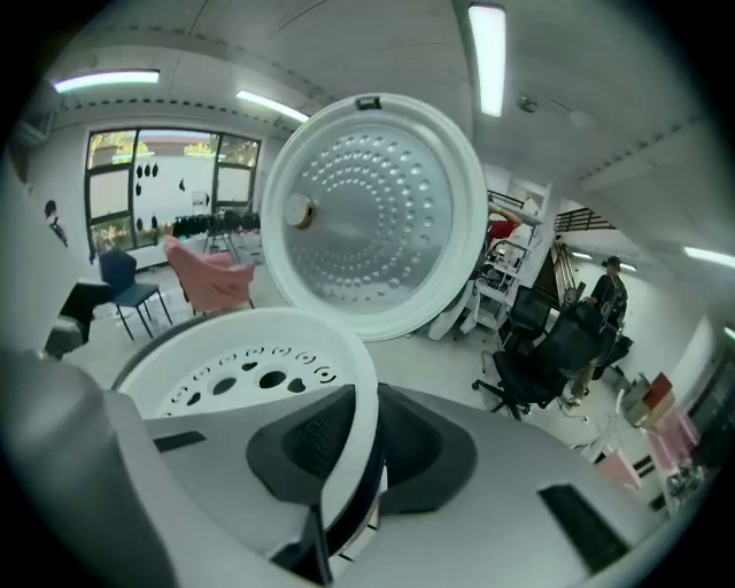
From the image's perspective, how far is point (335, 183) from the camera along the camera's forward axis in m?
0.16

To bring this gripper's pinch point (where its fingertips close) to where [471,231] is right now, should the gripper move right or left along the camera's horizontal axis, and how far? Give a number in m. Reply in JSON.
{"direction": "right", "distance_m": 0.088}

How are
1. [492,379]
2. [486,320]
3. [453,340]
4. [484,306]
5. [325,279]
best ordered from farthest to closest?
1. [484,306]
2. [486,320]
3. [453,340]
4. [492,379]
5. [325,279]

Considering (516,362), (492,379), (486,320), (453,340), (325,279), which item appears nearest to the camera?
(325,279)

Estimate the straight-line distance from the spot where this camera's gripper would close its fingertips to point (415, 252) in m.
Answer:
0.12

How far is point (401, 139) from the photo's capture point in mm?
123

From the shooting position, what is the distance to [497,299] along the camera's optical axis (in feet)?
7.39

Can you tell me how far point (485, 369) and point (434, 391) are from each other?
0.75m

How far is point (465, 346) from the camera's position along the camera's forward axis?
2003mm

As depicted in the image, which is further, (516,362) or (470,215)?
(516,362)

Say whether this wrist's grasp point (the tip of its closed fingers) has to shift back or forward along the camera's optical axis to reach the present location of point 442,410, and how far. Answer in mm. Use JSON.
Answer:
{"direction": "back", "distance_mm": 31}

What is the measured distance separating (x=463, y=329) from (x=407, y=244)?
2.17m

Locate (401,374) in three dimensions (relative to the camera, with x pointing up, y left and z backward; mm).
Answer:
(-685, -303, -1484)

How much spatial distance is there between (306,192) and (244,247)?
3.51 meters

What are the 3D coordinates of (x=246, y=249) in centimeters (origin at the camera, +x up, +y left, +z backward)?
(91.4, 222.9, -272.9)

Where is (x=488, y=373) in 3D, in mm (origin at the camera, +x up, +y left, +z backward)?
(-805, -1306, -1567)

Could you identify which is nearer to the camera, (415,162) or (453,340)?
(415,162)

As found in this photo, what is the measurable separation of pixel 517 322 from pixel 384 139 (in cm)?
180.1

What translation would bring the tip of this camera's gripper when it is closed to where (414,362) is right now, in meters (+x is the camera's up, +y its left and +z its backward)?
(-0.576, -0.467, -1.539)

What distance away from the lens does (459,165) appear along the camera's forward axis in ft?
0.35

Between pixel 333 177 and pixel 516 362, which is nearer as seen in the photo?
pixel 333 177

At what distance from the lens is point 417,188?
134mm

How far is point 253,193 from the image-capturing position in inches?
122.63

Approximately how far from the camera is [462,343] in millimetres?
2036

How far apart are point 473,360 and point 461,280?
2161 mm

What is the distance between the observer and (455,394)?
135.7cm

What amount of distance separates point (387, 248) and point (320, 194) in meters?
0.10
